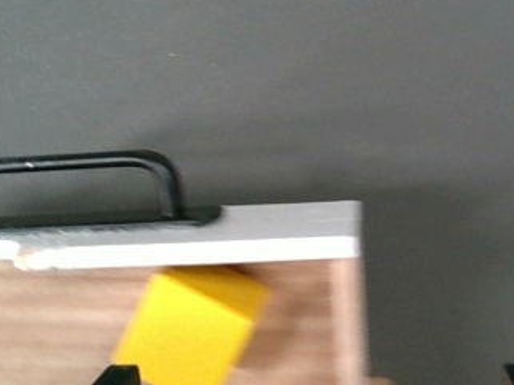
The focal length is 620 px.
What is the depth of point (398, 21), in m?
0.41
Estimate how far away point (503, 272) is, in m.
0.44
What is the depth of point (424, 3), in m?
0.41
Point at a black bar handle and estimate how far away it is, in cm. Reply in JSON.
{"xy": [156, 163], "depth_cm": 27.9}
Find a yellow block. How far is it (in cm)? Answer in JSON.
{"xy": [194, 318], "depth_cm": 27.6}
